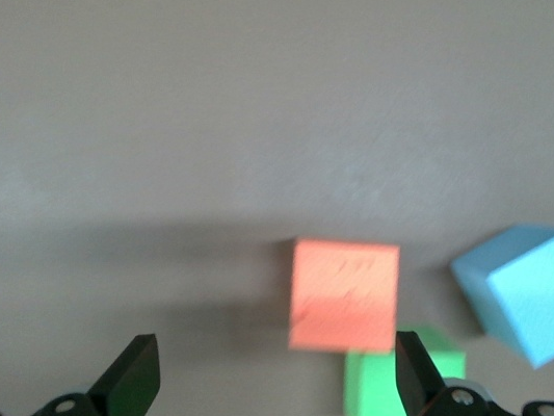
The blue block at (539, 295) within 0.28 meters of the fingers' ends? yep
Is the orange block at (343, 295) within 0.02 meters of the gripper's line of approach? nope
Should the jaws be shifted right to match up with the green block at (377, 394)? yep
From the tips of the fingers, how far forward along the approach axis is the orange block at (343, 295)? Around 6.6 centimeters to go.
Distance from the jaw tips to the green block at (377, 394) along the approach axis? 5.9 centimeters.
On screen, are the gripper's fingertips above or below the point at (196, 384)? The gripper's fingertips appear above the point at (196, 384) in the camera image.
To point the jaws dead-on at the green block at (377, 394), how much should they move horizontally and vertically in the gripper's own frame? Move the gripper 5.4 centimeters to the right and 6.3 centimeters down.
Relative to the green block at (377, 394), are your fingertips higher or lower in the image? The fingertips are higher in the image.
